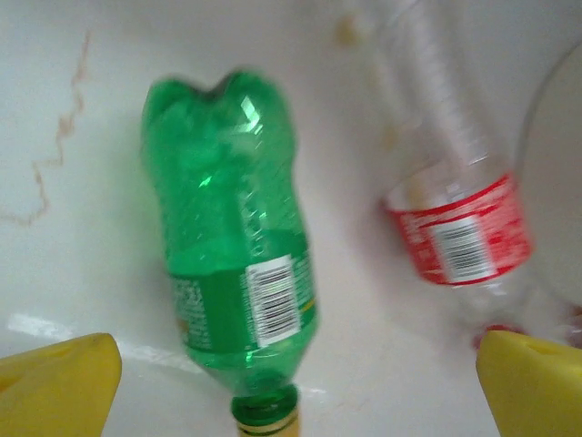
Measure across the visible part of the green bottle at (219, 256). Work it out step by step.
Real size ~ 5.4 cm
Opposite edges: (167, 263), (307, 245)
Apparent size = sqrt((307 - 167)**2 + (263 - 245)**2) = 141 px
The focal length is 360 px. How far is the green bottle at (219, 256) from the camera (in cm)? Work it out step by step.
Depth = focal length * real size / apparent size = 360 * 5.4 / 141 = 13.8 cm
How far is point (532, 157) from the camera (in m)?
0.249
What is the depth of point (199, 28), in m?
0.166
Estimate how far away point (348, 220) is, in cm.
20.7
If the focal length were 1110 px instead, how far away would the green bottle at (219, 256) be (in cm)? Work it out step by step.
Depth = focal length * real size / apparent size = 1110 * 5.4 / 141 = 42.5 cm
